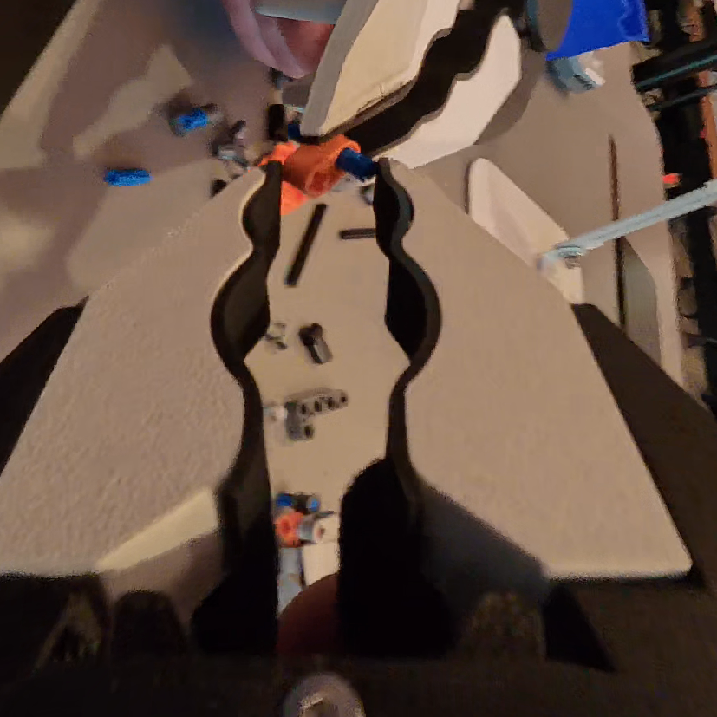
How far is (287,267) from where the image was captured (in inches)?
11.20

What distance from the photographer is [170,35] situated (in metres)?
0.245

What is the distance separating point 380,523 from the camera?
1.011 ft

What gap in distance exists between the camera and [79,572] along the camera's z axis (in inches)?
2.60

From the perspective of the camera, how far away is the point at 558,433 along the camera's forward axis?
0.261 feet

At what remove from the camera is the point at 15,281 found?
0.192m

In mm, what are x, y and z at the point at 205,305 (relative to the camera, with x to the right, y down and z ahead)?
(-21, -8, 92)

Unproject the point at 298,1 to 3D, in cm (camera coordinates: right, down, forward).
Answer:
(-1.6, -9.3, 16.4)

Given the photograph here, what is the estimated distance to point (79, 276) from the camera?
20.8 cm

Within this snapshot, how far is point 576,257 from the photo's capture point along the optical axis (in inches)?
18.89

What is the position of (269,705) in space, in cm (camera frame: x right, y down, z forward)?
(-0.7, 2.4, 5.5)

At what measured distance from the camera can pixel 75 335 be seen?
0.087 m
